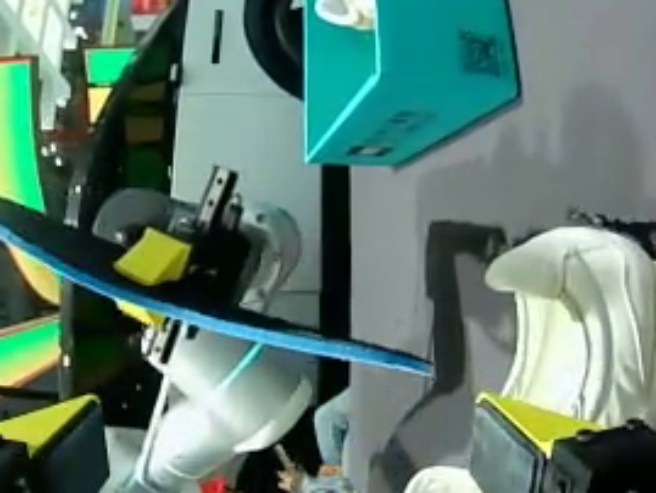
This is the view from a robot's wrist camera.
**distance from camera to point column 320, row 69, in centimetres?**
About 78.0 cm.

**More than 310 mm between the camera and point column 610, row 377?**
No.

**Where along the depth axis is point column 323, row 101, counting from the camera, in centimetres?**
About 77.8 cm.

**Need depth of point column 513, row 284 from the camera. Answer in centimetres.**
About 26.2 cm.

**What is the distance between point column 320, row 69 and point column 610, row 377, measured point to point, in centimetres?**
About 66.7 cm.

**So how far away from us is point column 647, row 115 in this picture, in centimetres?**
About 28.7 cm.

